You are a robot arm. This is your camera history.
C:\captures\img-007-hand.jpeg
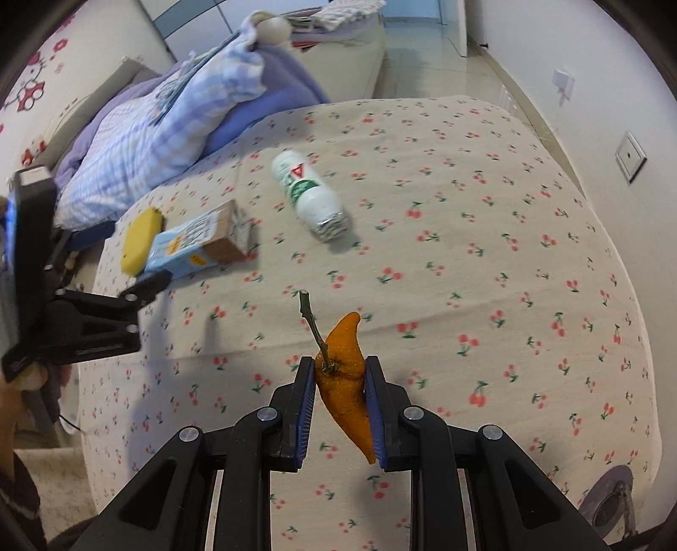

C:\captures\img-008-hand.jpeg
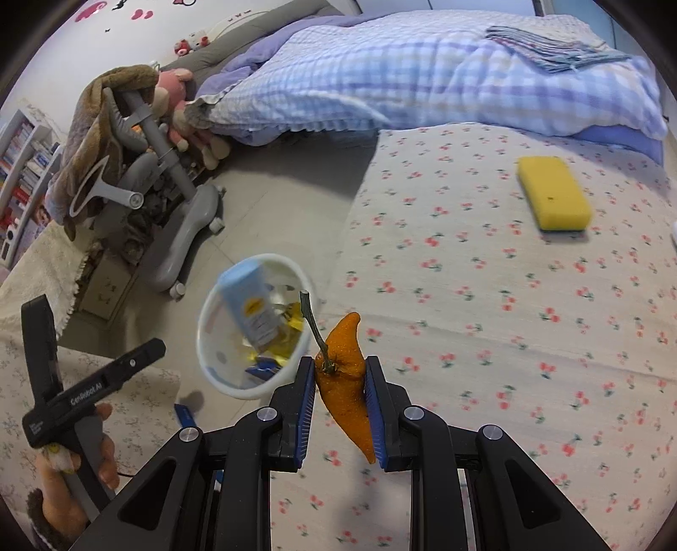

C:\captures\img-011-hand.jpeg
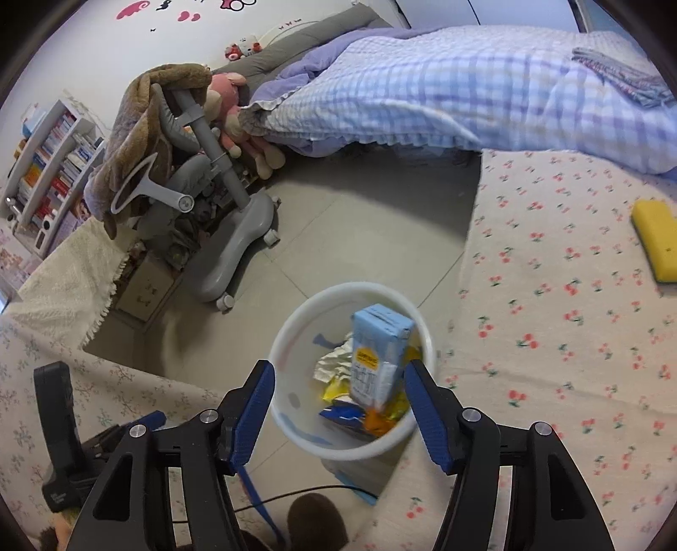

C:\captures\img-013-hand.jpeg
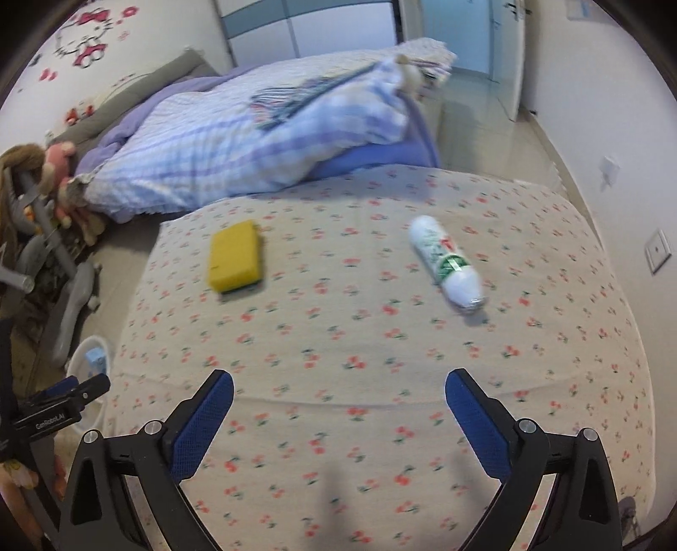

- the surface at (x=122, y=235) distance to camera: 1.06 m
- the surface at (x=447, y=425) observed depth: 0.19 m
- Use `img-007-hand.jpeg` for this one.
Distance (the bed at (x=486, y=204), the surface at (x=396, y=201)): 0.08 m
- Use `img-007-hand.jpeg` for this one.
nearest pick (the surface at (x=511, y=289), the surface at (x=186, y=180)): the surface at (x=511, y=289)
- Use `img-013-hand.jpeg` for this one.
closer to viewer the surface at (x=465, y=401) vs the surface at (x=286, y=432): the surface at (x=465, y=401)
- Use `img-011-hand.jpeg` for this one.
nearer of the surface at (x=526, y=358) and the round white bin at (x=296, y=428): the surface at (x=526, y=358)
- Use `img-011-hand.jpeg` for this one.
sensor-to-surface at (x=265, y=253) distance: 1.02 m
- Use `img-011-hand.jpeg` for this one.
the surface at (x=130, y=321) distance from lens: 1.26 m
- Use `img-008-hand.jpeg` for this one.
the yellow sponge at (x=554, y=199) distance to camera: 0.16 m
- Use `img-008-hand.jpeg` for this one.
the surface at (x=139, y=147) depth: 0.65 m
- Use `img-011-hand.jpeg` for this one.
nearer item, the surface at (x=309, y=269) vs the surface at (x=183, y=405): the surface at (x=183, y=405)
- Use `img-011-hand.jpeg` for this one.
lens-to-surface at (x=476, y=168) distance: 0.70 m
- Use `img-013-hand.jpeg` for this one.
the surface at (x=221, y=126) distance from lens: 0.39 m
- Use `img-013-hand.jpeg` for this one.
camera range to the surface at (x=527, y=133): 1.13 m
